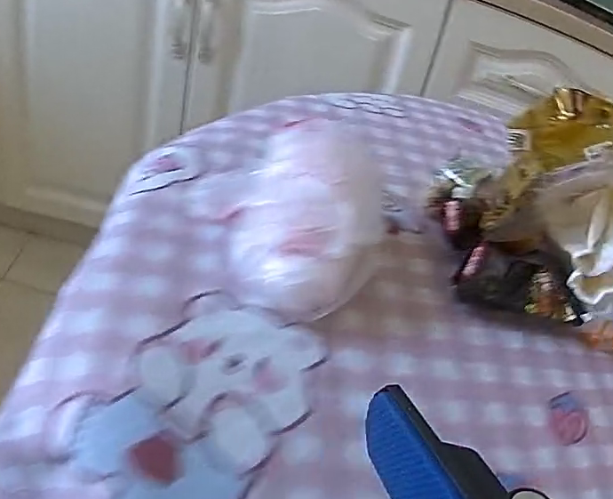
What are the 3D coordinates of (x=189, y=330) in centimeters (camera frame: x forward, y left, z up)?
(23.5, 5.0, -3.5)

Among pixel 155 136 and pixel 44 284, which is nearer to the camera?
pixel 155 136

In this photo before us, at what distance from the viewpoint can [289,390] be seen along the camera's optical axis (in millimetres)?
225

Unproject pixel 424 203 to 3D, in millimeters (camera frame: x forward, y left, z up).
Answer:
(365, -80, 30)

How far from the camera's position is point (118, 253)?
0.258 m

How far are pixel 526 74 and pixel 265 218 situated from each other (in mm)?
785

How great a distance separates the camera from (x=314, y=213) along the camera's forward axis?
0.255m

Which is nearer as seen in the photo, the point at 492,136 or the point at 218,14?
the point at 492,136

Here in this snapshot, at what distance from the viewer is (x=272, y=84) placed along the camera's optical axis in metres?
0.919

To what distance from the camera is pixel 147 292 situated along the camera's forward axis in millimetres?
244

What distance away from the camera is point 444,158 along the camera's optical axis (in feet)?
1.378

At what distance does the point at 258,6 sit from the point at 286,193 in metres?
0.675

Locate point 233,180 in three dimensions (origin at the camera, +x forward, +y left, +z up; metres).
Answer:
(0.328, 0.044, 0.042)

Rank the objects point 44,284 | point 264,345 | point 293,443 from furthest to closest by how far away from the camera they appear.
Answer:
point 44,284
point 264,345
point 293,443

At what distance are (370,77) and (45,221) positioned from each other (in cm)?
79.3

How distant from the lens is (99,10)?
838 mm

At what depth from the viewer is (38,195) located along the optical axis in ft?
3.645

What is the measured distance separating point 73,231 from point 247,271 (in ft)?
3.447

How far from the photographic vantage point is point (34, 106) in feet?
3.172

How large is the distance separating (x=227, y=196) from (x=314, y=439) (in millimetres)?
157

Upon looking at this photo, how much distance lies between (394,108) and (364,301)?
0.244m

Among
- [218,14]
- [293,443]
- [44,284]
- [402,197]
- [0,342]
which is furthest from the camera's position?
[44,284]

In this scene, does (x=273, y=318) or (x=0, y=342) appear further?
(x=0, y=342)
